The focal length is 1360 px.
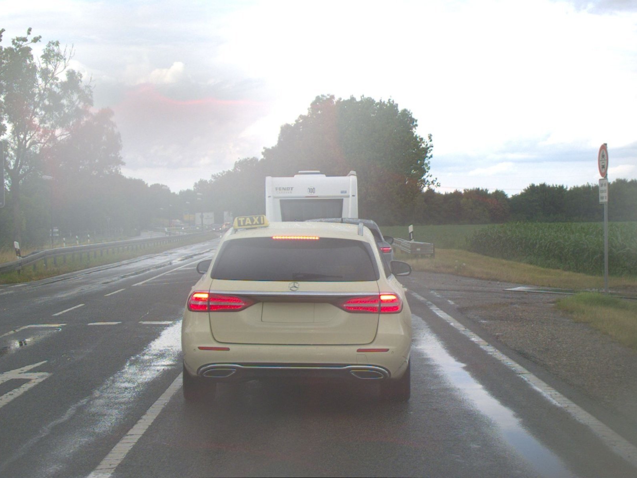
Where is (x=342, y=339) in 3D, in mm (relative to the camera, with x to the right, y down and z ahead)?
(176, 735, 10025)

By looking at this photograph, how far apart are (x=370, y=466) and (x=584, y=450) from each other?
1507mm

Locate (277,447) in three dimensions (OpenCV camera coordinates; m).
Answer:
(-0.28, 1.45, 9.55)

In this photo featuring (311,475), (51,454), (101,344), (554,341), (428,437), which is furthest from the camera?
(554,341)

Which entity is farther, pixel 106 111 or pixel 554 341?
pixel 106 111

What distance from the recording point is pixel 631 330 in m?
18.9

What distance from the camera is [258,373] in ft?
32.6

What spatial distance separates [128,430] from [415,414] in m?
2.22

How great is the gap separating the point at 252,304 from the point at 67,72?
6185 centimetres

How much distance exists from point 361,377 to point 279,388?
0.62 m

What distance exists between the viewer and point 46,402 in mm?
11149

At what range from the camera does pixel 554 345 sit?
17.2m

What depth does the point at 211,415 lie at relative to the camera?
10148 mm

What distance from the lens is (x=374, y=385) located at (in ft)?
32.7

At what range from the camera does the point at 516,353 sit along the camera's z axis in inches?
617

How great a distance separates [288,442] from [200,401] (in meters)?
1.48

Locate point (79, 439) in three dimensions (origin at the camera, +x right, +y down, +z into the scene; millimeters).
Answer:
(-1672, 1393, 9511)

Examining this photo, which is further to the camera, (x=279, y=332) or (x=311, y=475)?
(x=279, y=332)

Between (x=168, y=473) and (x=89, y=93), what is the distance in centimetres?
6536

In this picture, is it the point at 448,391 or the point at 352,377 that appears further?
the point at 448,391

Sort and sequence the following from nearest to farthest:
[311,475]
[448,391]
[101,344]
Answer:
[311,475]
[448,391]
[101,344]

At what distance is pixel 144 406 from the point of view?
10804 mm

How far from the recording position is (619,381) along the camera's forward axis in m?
13.5
